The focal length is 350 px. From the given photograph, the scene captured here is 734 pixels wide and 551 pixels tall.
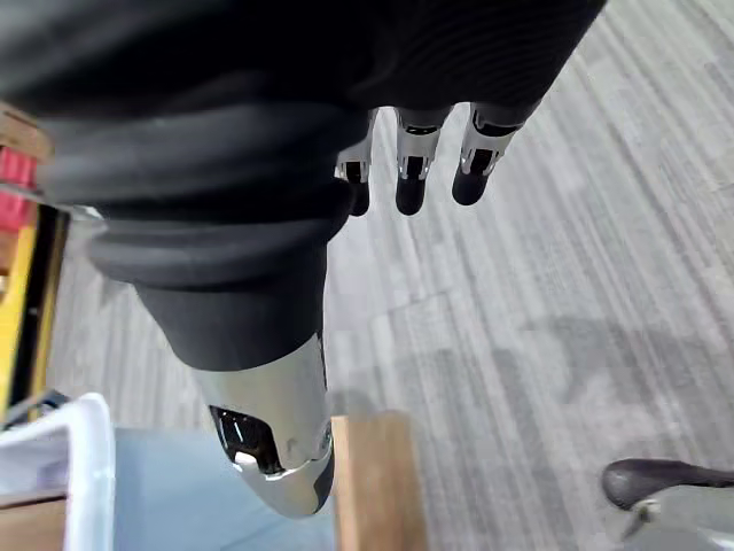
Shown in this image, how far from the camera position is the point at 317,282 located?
64 millimetres

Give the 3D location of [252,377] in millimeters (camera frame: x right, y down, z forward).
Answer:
(-19, 15, 61)

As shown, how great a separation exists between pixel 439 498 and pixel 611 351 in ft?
1.182

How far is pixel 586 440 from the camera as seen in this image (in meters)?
0.501

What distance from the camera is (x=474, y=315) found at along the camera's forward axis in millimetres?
629

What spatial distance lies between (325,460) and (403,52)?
8.5cm

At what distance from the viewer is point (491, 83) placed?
78 mm

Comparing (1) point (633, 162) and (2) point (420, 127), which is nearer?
(2) point (420, 127)

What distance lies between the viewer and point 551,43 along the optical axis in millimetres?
72

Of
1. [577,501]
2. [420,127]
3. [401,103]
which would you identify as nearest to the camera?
[401,103]

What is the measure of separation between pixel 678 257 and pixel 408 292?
0.419 metres

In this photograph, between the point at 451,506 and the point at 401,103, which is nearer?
the point at 401,103

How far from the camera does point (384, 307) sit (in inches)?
29.42

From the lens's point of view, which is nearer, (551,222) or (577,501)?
(577,501)

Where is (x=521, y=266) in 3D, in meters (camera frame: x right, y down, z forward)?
(0.281, -0.038, 0.605)

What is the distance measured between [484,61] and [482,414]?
600 millimetres

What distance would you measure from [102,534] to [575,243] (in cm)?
67.3

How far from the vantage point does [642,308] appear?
503 mm

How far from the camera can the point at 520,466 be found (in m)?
0.537

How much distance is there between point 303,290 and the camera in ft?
0.197

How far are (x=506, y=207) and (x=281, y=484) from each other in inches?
26.35

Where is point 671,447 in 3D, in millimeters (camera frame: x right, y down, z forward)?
(406, 206, 450)

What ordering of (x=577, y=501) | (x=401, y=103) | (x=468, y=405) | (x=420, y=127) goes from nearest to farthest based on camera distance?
1. (x=401, y=103)
2. (x=420, y=127)
3. (x=577, y=501)
4. (x=468, y=405)
